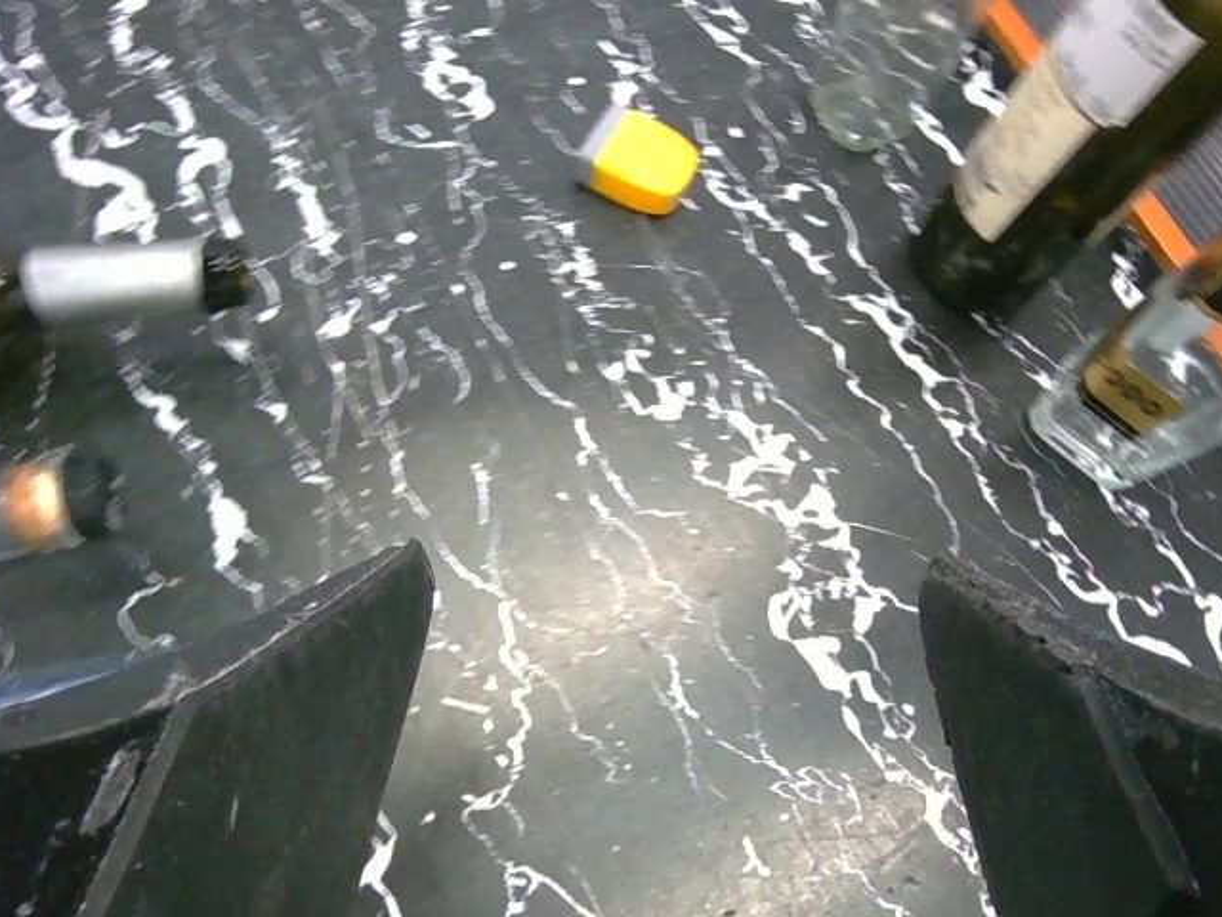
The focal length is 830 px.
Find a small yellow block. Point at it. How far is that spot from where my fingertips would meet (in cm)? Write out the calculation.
Where the fingertips would meet: pixel (668, 565), depth ~ 14.9 cm
Small yellow block: pixel (638, 157), depth ~ 40.9 cm
Forward = object depth - fingertip depth = 40.9 - 14.9 = 26.0 cm
Right of the fingertips ~ -1.9 cm
Down from the fingertips ~ -17.1 cm
Total distance = sqrt(forward**2 + right**2 + down**2) = sqrt(26.0**2 + (-1.9)**2 + (-17.1)**2) = 31.2 cm
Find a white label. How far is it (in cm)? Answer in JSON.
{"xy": [1121, 46], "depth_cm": 29.9}
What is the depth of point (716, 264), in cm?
42.0
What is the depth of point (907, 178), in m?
0.469
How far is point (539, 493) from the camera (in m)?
0.358
